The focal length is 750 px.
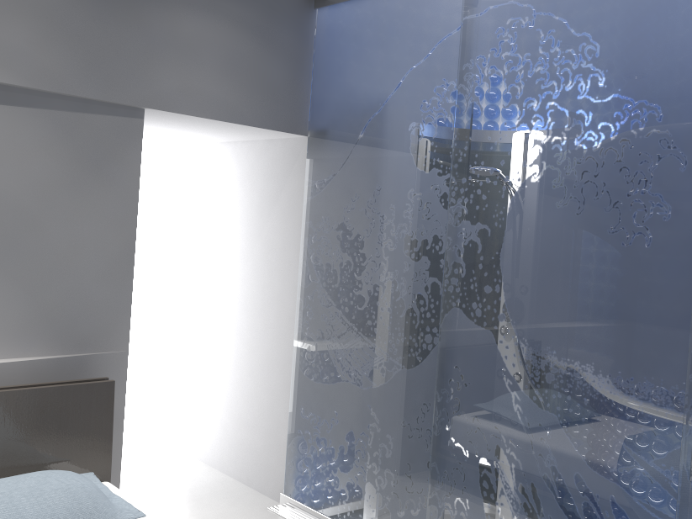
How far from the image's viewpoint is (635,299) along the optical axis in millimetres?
2589

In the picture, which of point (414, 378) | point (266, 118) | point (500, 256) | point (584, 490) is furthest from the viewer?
point (266, 118)

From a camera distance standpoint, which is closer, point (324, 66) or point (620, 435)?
point (620, 435)

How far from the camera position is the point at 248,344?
4361 mm

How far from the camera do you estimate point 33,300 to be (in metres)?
3.09

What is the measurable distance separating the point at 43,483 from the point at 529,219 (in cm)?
201

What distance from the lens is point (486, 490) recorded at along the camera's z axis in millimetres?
3041

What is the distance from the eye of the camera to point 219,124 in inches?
146

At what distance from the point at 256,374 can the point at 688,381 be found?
249 centimetres

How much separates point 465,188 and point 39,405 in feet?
6.30

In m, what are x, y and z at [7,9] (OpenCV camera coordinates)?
(-1.32, -0.97, 2.87)

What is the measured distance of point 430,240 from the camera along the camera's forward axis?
3318 millimetres

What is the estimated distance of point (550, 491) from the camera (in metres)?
2.83

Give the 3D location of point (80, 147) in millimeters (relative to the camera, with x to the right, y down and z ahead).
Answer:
(-1135, -478, 3167)

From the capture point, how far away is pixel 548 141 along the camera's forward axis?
2852 millimetres

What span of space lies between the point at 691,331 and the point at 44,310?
2.48 meters

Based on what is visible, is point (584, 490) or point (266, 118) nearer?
point (584, 490)

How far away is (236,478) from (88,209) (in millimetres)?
1980

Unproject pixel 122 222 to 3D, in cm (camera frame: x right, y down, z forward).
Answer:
(-100, -17, 332)

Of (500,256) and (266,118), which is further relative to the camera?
(266,118)

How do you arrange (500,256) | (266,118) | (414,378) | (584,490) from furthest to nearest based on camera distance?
(266,118)
(414,378)
(500,256)
(584,490)

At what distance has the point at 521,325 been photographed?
115 inches

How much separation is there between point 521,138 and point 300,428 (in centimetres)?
194
